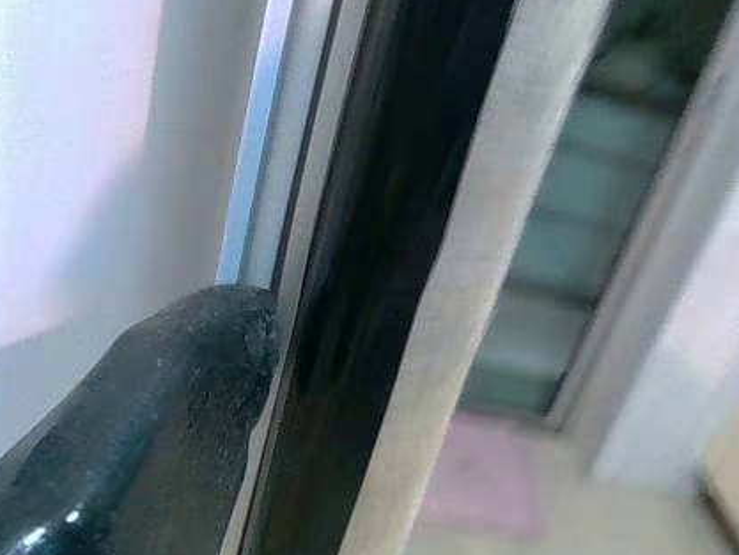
Of the surface at (89, 125) and the surface at (151, 348), which is a longer way from the camera? the surface at (89, 125)
Is the separation between the surface at (436, 389) and the camera under 20 centimetres? (Y/N) Y
Taking depth into account, what's the distance between the surface at (436, 389) and the surface at (151, 348)? A rough figure will do. roughly 4 centimetres
Camera-to-surface at (326, 227) range? A rough figure will do. roughly 9 centimetres
Which one is farther, camera-wise: the surface at (93, 311) or the surface at (466, 211)? the surface at (93, 311)
I'd like the distance from the camera to the surface at (291, 268). A rough figure will do. roughly 10 centimetres
In the actual world, the surface at (89, 125) is how far from the surface at (93, 311)? A rough figure will do. roughly 3 centimetres
